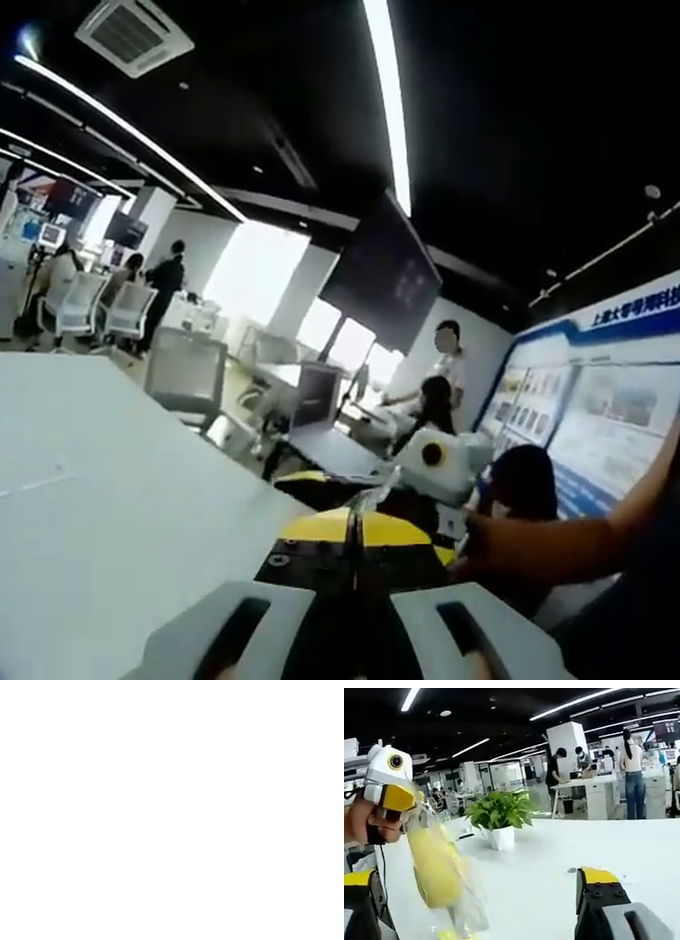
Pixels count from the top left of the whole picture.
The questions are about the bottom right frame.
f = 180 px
The range from the camera to the potted plant seen at (499, 816) is 84.5 centimeters.
In the real scene, the potted plant seen at (499, 816) and the yellow silicone block seen at (433, 866) are separated by 73.1 centimeters, point to point.
In the depth comparison of the table seen at (610, 848) and the yellow silicone block seen at (433, 866), the closer one is the yellow silicone block.
Measured from the camera, pixel (443, 926) is 41.2 centimeters away.
The depth of pixel (374, 693) is 153.4 centimeters.
Looking through the camera, pixel (615, 796) is about 302.3 centimeters away.
A string stretched from pixel (557, 854) to the table seen at (610, 848) would measure 25.5 centimeters.
